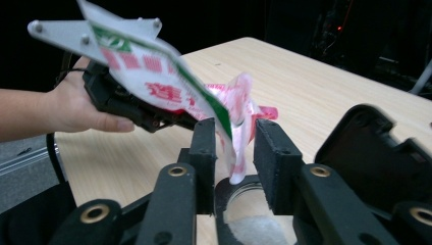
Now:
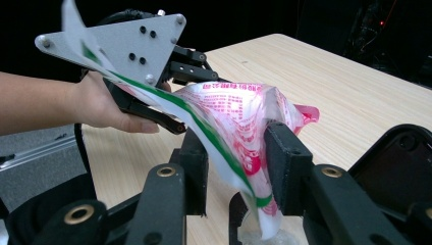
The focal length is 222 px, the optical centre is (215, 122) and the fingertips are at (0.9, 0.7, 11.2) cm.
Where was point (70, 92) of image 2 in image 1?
[43, 98]
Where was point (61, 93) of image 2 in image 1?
[33, 100]
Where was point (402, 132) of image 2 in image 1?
[359, 111]
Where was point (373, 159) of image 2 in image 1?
[336, 139]
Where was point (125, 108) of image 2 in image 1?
[103, 105]
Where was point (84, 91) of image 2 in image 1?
[59, 94]
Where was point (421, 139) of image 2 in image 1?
[373, 115]
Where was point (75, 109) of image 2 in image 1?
[48, 113]
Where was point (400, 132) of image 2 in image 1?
[357, 111]
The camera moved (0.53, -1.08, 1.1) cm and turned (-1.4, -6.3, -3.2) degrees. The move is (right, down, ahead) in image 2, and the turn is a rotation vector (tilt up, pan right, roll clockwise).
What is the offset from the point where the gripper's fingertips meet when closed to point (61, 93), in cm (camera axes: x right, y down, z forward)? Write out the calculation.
Match in image 1: (33, 100)
Lens distortion: small
Corrected for the turn = (33, 100) rotated by (1.4, 6.3, 3.2) degrees = (72, 88)
Disparity in x = 72 − 61 = 11 px
Pixels from centre = 72 − 215 = -143 px
Depth = (focal length × move right − pixels from centre × move ahead) ÷ disparity = (222 × 0.53 − (-143) × 1.1) ÷ 11 = (117.66 − (-157.3)) ÷ 11 = 274.96 ÷ 11 = 25.0 cm
Right of the camera ≈ -17.5 cm
Down from the camera ≈ -3.3 cm
Offset = (right, down, depth) − fingertips = (-17.5, -3.3, 25.0) − (0.9, 0.7, 11.2) = (-18.4, -4.0, 13.8) cm
Between the fingers? no
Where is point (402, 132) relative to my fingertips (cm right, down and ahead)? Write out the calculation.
Match in image 1: (359, 111)
Lens distortion: small
Corrected for the turn = (359, 111) rotated by (1.4, 6.3, 3.2) degrees = (397, 114)
Disparity in y = 114 − 132 = -18 px
Pixels from centre = 114 − 122 = -8 px
Depth = (focal length × move down − pixels from centre × move ahead) ÷ disparity = (222 × (-1.08) − (-8) × 1.1) ÷ (-18) = (-239.76 − (-8.8)) ÷ (-18) = -230.96 ÷ (-18) = 12.8 cm
Right of the camera = (x − centre x) × depth ÷ focal length = (402 − 215) × 12.8 ÷ 222 = 10.8 cm
Down from the camera = (y − centre y) × depth ÷ focal length = (132 − 122) × 12.8 ÷ 222 = 0.6 cm
Offset = (right, down, depth) − fingertips = (10.8, 0.6, 12.8) − (0.9, 0.7, 11.2) = (9.9, -0.1, 1.6) cm
Between the fingers? no
